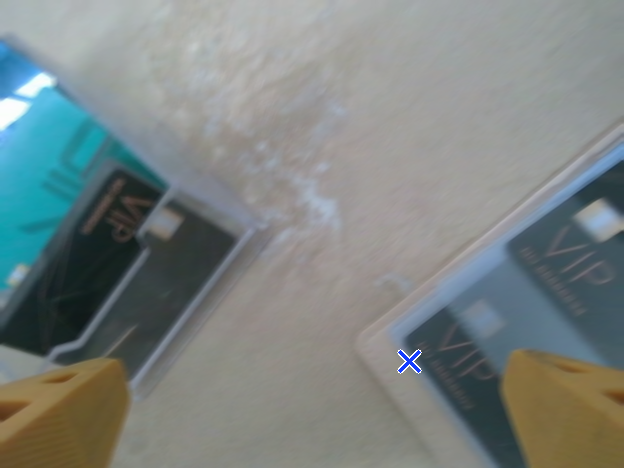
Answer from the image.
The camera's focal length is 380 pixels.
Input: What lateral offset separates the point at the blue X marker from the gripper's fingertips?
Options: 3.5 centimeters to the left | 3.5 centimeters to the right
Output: 3.5 centimeters to the right
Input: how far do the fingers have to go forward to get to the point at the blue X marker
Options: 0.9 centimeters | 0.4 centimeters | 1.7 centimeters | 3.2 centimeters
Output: 3.2 centimeters
